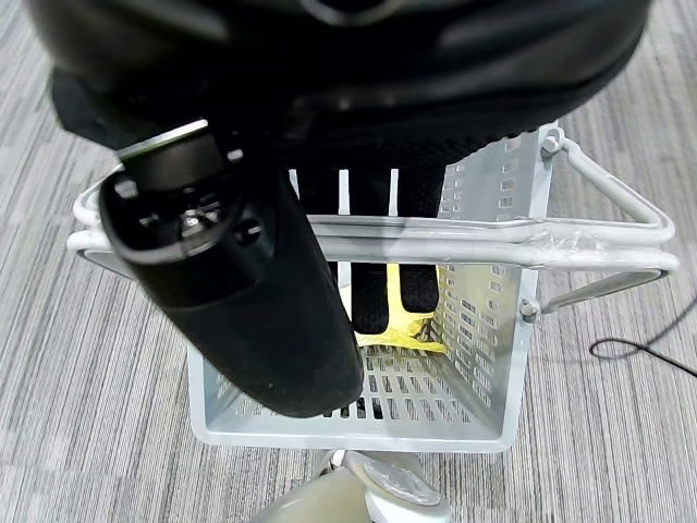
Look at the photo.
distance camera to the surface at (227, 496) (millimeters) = 549
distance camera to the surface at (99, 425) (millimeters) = 588
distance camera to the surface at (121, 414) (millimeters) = 591
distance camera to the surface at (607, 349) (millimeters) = 602
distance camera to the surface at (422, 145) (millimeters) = 65
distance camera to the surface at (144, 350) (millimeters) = 616
